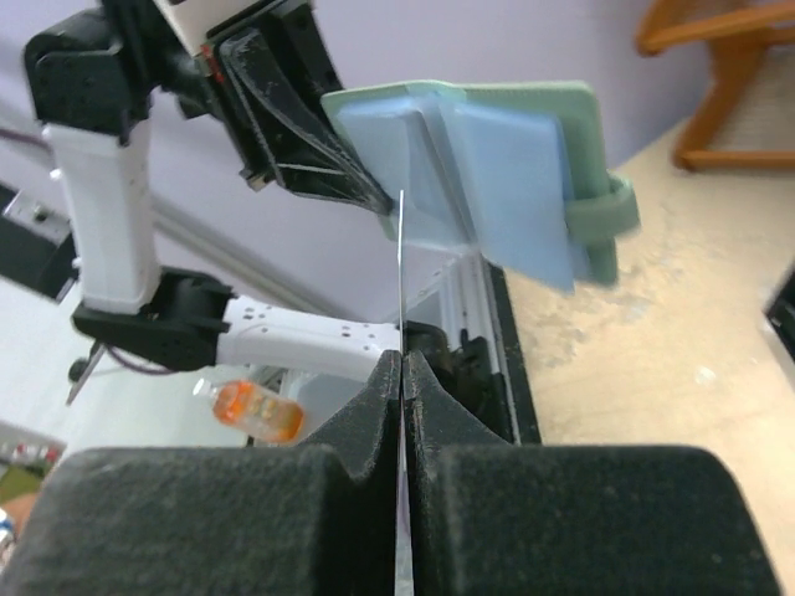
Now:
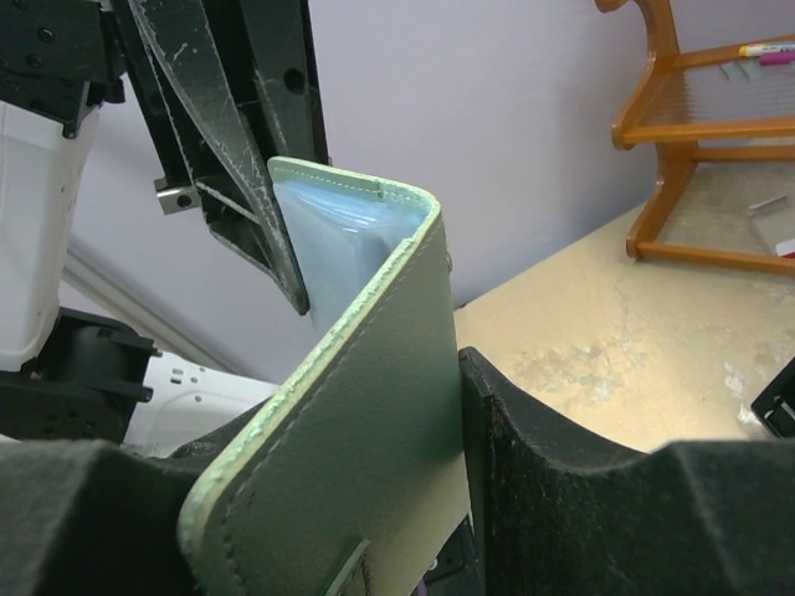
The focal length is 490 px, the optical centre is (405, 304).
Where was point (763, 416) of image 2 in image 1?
[774, 324]
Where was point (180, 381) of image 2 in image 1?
[251, 317]
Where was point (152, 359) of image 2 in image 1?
[230, 301]
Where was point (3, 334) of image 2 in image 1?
[123, 294]
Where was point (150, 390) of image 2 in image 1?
[228, 324]
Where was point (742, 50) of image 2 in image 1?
out of view
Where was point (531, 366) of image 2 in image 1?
[575, 290]
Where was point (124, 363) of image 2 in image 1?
[211, 305]
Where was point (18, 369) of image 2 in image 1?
[136, 312]
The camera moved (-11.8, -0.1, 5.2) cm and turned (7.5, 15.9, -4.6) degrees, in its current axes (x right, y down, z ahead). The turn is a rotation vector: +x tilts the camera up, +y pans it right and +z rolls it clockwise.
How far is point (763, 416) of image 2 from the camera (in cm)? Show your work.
Same point in image 1: (774, 324)
Lens distortion: small
Without the rotation = (774, 324) rotated by (-7.5, -15.9, 4.6) degrees = (593, 403)
Disparity in x = 593 - 763 = -170 px
Pixels from centre = 593 - 405 = 188 px
Depth = (focal length * move right - pixels from centre * move ahead) / disparity = (490 * (-11.8) - 188 * 5.2) / (-170) = (-5782 - 977.6) / (-170) = -6759.6 / (-170) = 39.8 cm
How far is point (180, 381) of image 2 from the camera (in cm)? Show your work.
Same point in image 1: (251, 317)
Lens distortion: small
Without the rotation = (251, 317) rotated by (-7.5, -15.9, 4.6) degrees = (76, 368)
Disparity in x = 76 - 180 = -104 px
Pixels from centre = 76 - 405 = -329 px
Depth = (focal length * move right - pixels from centre * move ahead) / disparity = (490 * (-11.8) - (-329) * 5.2) / (-104) = (-5782 - (-1710.8)) / (-104) = -4071.2 / (-104) = 39.1 cm
